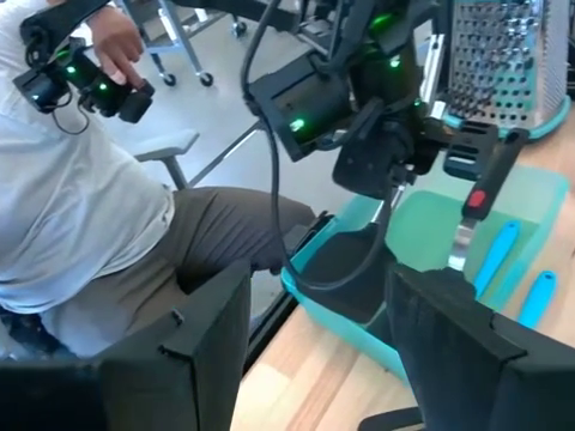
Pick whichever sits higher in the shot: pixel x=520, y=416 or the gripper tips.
The gripper tips

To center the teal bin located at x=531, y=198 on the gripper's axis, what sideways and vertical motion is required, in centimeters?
Right by 25.6 cm, then down by 7.6 cm

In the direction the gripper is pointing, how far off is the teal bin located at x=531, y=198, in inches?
11.9 in

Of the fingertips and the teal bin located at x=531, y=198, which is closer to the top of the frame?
The teal bin located at x=531, y=198

